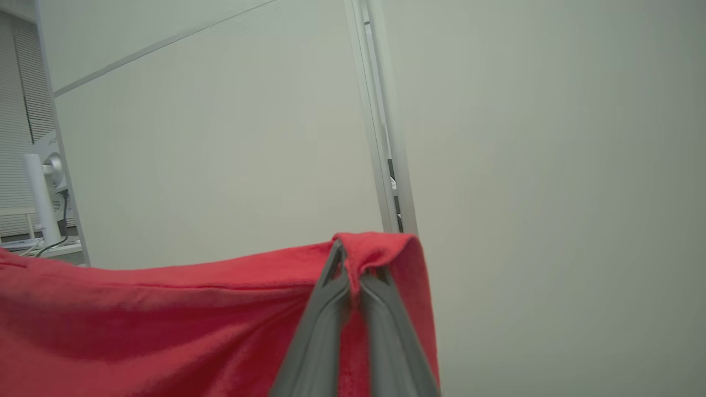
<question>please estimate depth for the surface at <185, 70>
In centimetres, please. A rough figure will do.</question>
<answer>78</answer>
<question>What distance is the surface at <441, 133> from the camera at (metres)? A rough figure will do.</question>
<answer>0.60</answer>
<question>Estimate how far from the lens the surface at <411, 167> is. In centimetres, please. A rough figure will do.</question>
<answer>62</answer>
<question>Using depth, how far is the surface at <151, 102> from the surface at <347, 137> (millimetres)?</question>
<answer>642</answer>
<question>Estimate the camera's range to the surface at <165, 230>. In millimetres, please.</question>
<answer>823</answer>
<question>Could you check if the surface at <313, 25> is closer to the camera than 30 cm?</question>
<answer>no</answer>
